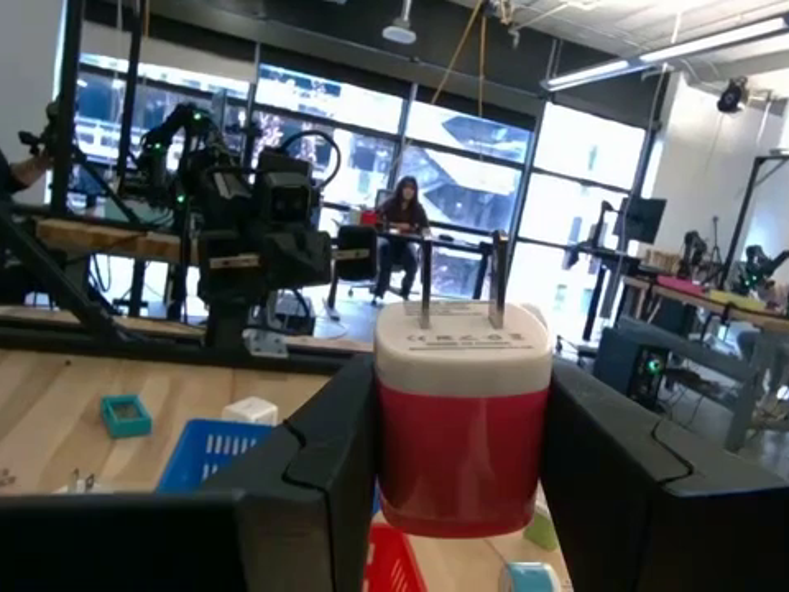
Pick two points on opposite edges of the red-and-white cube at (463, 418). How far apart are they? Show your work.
True size ≈ 4.3 cm
Opposite edges: (463, 301), (463, 536)
Size in the image = 536 − 301 = 235 px
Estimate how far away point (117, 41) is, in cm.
343.5
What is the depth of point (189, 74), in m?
3.81
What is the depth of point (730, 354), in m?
3.12
